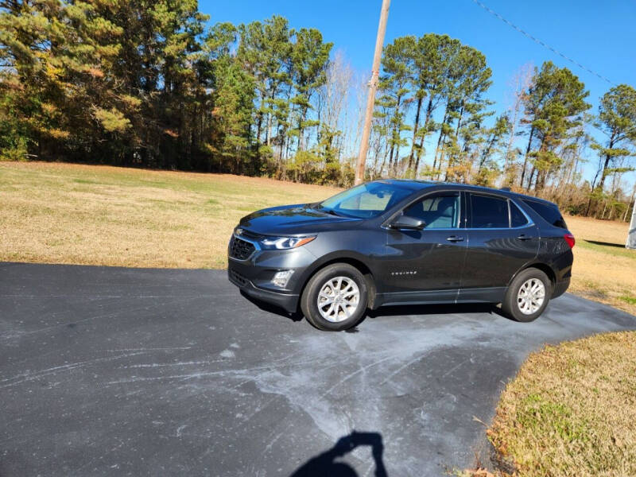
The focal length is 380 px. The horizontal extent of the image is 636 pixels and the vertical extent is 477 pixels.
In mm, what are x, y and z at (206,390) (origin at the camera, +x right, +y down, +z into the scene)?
(-861, 1173, 2891)

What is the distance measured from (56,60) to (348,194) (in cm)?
2805

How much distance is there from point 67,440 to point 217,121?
138 ft

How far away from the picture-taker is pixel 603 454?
2.59m

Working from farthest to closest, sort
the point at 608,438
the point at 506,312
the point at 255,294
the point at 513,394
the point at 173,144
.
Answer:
1. the point at 173,144
2. the point at 506,312
3. the point at 255,294
4. the point at 513,394
5. the point at 608,438

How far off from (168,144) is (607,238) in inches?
1406

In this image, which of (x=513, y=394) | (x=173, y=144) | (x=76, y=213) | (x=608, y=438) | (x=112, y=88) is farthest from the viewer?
(x=173, y=144)

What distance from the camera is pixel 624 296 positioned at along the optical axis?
25.9ft

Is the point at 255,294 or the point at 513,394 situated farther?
the point at 255,294

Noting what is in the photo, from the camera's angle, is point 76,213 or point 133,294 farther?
point 76,213

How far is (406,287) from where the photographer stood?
14.8 feet

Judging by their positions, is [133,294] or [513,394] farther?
[133,294]

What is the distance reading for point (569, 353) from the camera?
4.36 m

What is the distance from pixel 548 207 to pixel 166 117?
111 ft

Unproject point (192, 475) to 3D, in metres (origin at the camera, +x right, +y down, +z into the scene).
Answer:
(-0.71, 1.34, 2.12)

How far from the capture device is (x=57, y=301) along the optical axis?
4.20 m

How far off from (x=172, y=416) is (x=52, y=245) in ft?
17.9

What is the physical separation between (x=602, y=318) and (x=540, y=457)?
182 inches

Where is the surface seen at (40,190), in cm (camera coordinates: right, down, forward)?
(-945, -164, 1276)

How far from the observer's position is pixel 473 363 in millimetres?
3871

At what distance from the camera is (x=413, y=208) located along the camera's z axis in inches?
184

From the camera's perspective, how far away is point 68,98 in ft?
86.0

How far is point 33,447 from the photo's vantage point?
2176mm
